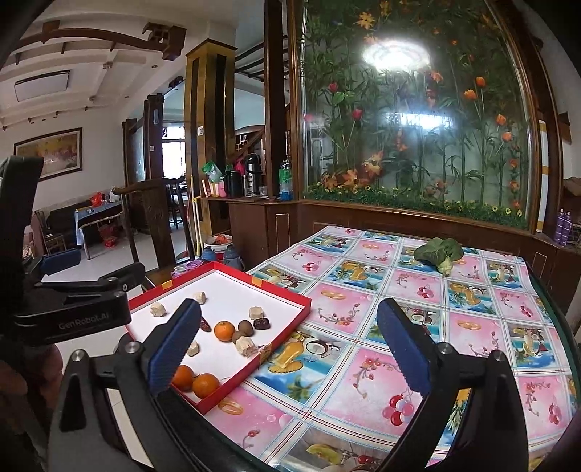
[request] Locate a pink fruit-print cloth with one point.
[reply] (x=418, y=298)
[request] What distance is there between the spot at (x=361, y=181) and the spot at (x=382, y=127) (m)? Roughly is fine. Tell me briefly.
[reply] Roughly 0.41 m in a straight line.
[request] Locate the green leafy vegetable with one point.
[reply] (x=439, y=254)
